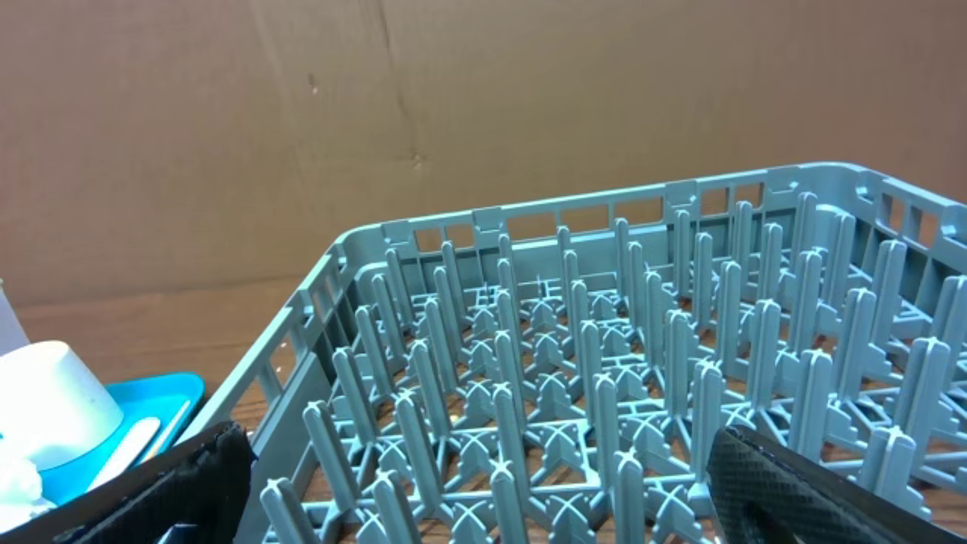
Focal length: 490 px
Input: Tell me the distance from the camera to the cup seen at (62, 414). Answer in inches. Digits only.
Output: 15.1
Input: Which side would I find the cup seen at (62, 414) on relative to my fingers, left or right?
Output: left
